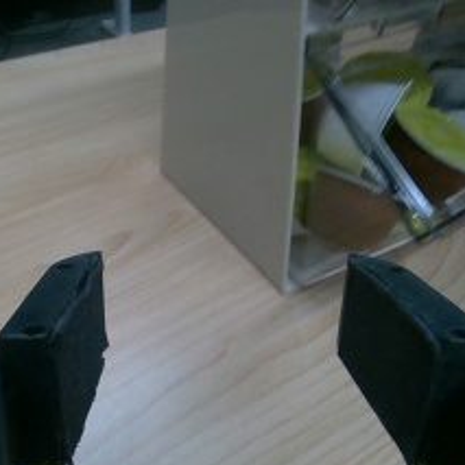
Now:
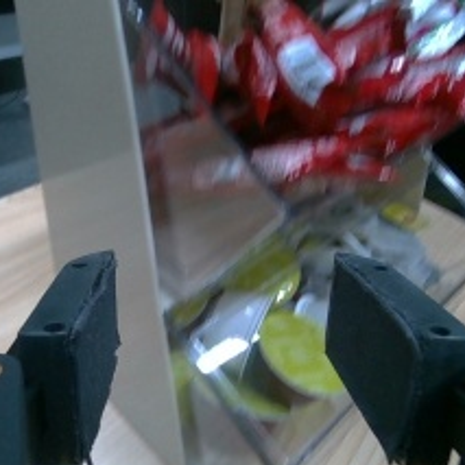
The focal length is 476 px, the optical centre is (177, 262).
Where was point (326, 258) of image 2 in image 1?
[460, 82]
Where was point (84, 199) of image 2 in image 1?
out of view
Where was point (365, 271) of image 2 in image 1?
on the gripper
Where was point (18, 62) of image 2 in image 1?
out of view
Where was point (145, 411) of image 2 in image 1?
[248, 206]
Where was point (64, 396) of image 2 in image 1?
on the gripper
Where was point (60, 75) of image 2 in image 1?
out of view
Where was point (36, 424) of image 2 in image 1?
on the gripper
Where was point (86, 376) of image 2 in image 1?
on the gripper
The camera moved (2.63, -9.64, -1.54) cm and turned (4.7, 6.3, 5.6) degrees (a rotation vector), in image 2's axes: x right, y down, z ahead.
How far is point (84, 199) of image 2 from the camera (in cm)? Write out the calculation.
Same point in image 1: out of view, so can't triangulate
Depth by eye ≈ 21.4 cm
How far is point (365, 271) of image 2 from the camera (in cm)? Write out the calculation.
Same point in image 1: it moves with the camera, so can't triangulate
Depth by eye ≈ 9.1 cm
